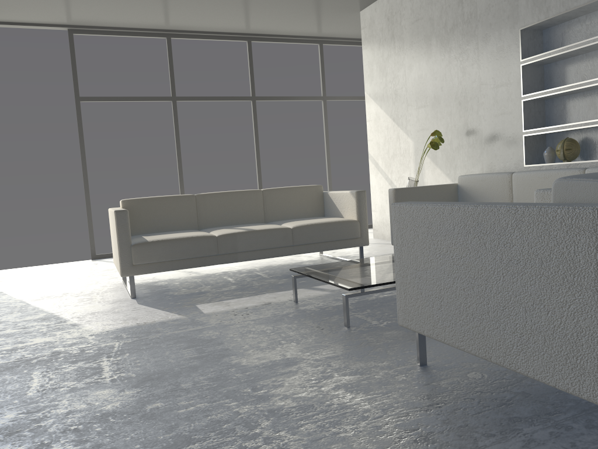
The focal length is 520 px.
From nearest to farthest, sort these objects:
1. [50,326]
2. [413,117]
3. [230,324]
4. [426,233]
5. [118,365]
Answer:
1. [426,233]
2. [118,365]
3. [230,324]
4. [50,326]
5. [413,117]

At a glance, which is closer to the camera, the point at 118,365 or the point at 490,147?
the point at 118,365

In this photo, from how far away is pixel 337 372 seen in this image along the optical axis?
1.86m

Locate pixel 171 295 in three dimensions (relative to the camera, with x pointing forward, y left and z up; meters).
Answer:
(3.45, 0.85, -0.47)

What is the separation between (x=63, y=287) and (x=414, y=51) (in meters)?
3.71

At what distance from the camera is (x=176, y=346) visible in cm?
230

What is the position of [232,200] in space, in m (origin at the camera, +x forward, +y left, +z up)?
(4.26, 0.55, 0.19)

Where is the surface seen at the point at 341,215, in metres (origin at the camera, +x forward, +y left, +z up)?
(4.31, -0.35, 0.08)

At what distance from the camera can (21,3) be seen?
4.76 m

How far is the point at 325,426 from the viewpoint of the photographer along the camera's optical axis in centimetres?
146

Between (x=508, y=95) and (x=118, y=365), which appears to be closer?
(x=118, y=365)

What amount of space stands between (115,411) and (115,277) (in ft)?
9.46

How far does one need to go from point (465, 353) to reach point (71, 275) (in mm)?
3830

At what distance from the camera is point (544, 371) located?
126 cm

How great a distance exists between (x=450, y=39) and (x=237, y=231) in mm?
2469

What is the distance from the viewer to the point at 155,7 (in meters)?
5.10

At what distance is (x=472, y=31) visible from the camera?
4151 mm

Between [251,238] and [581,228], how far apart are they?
2.75m

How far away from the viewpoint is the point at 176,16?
5.39 meters

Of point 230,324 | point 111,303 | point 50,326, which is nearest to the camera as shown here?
point 230,324

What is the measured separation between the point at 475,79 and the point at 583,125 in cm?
108

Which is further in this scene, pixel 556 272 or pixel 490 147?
pixel 490 147

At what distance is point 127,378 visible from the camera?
1.95 meters
